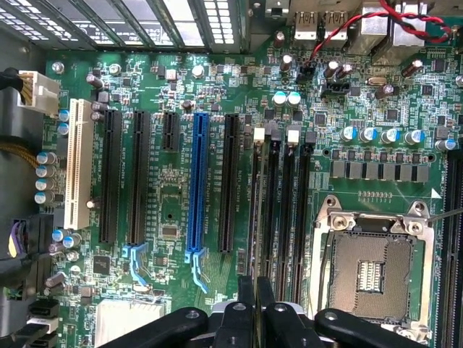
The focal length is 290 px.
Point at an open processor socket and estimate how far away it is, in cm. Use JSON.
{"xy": [373, 271], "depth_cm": 18.6}
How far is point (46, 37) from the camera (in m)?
0.18
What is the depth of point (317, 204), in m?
0.19
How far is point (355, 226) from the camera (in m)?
0.18
